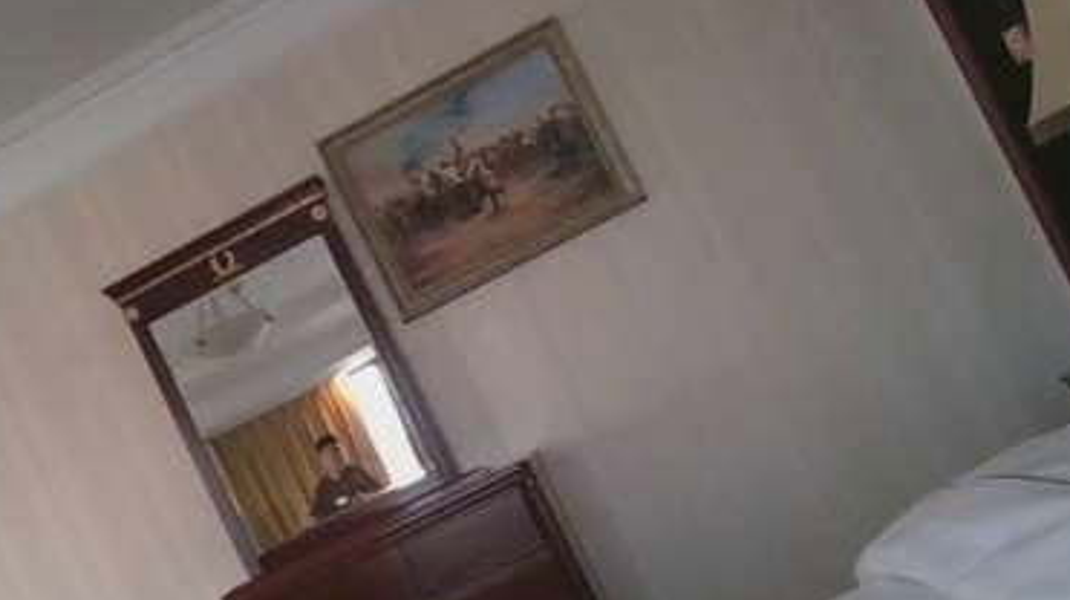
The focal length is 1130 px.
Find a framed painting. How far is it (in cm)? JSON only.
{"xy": [497, 162], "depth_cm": 338.6}
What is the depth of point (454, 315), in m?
3.40
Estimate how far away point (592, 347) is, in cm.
335.6
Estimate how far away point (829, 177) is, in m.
3.27
